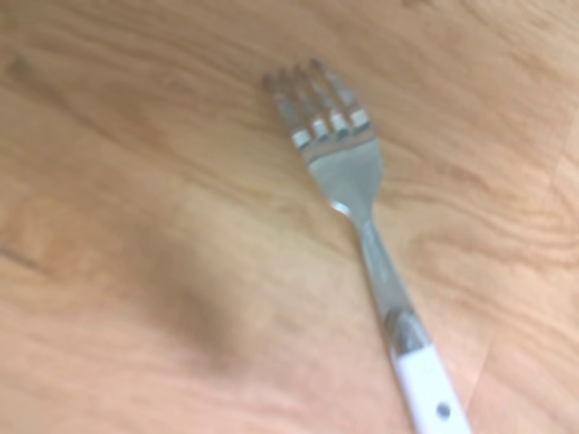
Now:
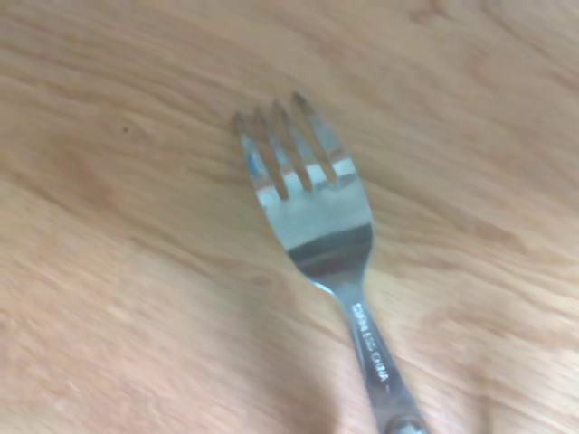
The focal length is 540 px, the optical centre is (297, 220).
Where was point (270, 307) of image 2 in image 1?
[293, 230]
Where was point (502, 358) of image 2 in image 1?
[470, 270]
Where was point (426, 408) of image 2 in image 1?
[414, 304]
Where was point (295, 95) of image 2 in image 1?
[313, 61]
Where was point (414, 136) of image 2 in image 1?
[406, 99]
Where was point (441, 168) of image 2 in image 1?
[426, 124]
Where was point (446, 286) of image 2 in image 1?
[429, 215]
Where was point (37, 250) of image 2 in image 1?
[102, 180]
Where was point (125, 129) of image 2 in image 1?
[173, 83]
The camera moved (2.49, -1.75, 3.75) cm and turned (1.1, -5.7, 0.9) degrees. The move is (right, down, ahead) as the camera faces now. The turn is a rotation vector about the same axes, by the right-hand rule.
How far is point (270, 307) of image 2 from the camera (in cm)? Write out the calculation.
Same point in image 1: (293, 230)
Lens distortion: small
Without the rotation = (293, 230) rotated by (-1.1, 5.7, -0.9) degrees = (347, 240)
Parallax in x = 347 - 270 = 77 px
Pixels from centre = 347 - 297 = 50 px
Depth = (focal length * move right - pixels from centre * move ahead) / parallax = (540 * 2.49 - 50 * 3.75) / 77 = (1344.6 - 187.5) / 77 = 1157.1 / 77 = 15.0 cm
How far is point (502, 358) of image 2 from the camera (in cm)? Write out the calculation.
Same point in image 1: (470, 270)
Lens distortion: small
Without the rotation = (470, 270) rotated by (-1.1, 5.7, -0.9) degrees = (533, 279)
Parallax in y = 279 - 358 = -79 px
Pixels from centre = 279 - 220 = 59 px
Depth = (focal length * move down - pixels from centre * move ahead) / parallax = (540 * (-1.75) - 59 * 3.75) / (-79) = (-945 - 221.25) / (-79) = -1166.25 / (-79) = 14.8 cm
